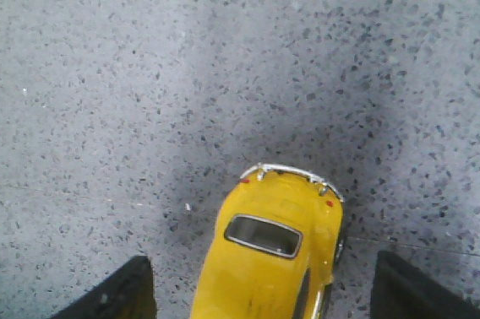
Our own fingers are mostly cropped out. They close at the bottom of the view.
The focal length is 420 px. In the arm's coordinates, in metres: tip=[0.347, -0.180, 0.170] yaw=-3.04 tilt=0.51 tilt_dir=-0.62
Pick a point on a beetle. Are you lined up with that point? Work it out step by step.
Beetle: pixel (263, 295)
Going straight down, the gripper lands at: (270, 294)
Offset right in the picture ≈ -0.002 m
Offset up in the picture ≈ -0.001 m
Picture right, in the arm's axes = (cos(yaw), sin(yaw)) = (cos(-3.04), sin(-3.04)) = (-0.995, -0.101)
Picture up, in the arm's axes = (-sin(yaw), cos(yaw)) = (0.101, -0.995)
Move = offset right · picture right + offset up · picture up = -0.002 · (-0.995, -0.101) + (-0.001) · (0.101, -0.995) = (0.002, 0.001) m
Target = tip + move = (0.347, -0.180) + (0.002, 0.001) = (0.349, -0.179) m
Distance to move = √(0.002² + 0.001²) = 0.002 m
Lined up (within 0.02 m)? 0.002 < 0.02, so yes
